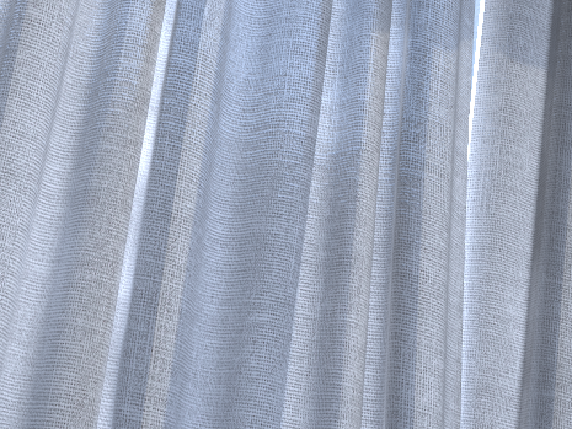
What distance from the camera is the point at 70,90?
132 cm

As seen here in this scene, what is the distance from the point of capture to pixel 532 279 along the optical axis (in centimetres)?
156

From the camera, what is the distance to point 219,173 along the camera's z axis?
1.38 metres

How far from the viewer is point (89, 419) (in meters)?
1.18

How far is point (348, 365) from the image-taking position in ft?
4.30

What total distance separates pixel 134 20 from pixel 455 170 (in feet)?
1.63

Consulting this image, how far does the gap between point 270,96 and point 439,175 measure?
0.82ft

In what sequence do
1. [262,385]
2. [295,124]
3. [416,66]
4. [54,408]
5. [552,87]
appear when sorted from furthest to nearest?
[552,87]
[416,66]
[295,124]
[262,385]
[54,408]

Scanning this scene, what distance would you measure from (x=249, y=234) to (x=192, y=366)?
0.18 m

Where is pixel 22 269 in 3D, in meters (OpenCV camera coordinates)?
(-0.30, 0.06, 1.23)

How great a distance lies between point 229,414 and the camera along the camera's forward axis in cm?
127

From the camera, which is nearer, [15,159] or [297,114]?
[15,159]

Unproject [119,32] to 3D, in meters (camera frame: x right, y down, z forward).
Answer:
(-0.20, -0.22, 1.32)

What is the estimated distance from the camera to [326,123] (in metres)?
1.45

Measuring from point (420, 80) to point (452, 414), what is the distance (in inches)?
17.5

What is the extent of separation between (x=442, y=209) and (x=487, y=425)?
0.96ft

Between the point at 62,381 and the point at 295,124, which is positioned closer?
the point at 62,381

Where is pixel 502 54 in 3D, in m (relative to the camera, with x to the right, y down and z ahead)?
(0.31, -0.23, 1.64)

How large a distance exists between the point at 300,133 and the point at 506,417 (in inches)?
18.8

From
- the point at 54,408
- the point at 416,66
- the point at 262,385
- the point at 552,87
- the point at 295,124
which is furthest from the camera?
the point at 552,87

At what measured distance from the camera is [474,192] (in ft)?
5.17

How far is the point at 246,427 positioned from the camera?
125 centimetres

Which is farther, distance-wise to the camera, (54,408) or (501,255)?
(501,255)
